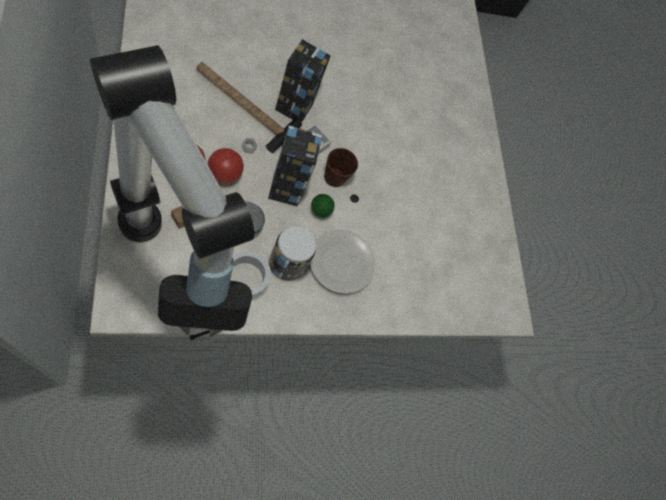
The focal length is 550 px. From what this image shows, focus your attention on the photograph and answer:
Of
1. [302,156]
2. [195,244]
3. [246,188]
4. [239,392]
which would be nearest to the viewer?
[195,244]

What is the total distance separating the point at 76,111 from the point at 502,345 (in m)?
1.65

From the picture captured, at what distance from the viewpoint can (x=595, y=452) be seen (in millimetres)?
2008

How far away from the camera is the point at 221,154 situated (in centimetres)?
122.9

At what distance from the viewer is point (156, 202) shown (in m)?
1.07

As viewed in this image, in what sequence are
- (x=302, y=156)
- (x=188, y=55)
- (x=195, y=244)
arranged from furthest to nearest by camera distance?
(x=188, y=55) > (x=302, y=156) > (x=195, y=244)

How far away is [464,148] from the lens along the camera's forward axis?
1.50 metres

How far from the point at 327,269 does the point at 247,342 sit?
680 millimetres

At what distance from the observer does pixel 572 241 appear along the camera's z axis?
7.629 ft

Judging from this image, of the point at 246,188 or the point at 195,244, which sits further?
the point at 246,188

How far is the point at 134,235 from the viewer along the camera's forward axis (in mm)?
1157

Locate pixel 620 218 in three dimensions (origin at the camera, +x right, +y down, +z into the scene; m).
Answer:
(1.269, -0.138, 2.436)

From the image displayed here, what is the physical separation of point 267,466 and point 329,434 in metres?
0.22

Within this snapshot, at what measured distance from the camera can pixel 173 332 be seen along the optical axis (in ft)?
3.74

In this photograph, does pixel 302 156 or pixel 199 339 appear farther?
pixel 199 339

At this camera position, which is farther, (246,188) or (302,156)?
(246,188)

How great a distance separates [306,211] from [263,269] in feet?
0.65

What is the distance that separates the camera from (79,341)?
1.71 metres

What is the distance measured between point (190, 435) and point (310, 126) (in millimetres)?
1007

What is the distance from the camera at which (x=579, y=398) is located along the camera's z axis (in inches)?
81.47

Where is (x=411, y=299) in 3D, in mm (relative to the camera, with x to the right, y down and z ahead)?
(185, 117, 1301)

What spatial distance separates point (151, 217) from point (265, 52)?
0.57 meters

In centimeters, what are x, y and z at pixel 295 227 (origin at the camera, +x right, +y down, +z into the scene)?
(-7.7, -4.8, 115.2)
